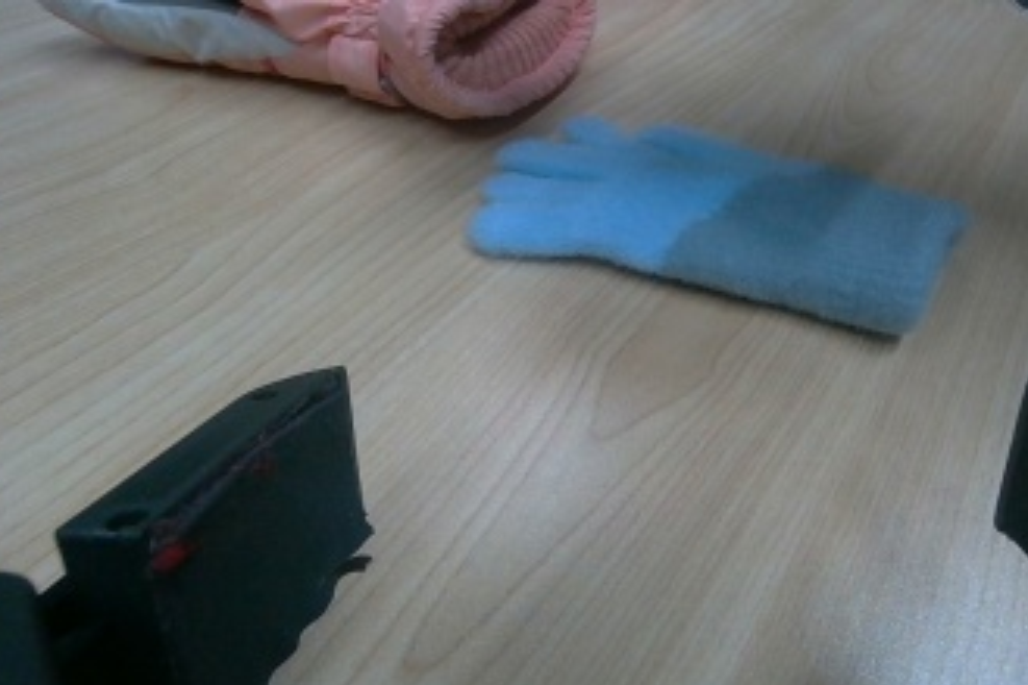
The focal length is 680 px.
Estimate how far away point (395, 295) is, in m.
0.18
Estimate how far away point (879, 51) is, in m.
0.30
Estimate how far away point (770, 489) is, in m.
0.14
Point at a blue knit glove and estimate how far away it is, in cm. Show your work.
Position in the image: (720, 223)
Edge pixels: (499, 174), (943, 264)
Apparent size = √((943 − 499)² + (264 − 174)²) = 453 px
Physical size ≈ 13.1 cm
Depth = focal length × physical size / apparent size = 680 × 13.1 / 453 = 19.7 cm
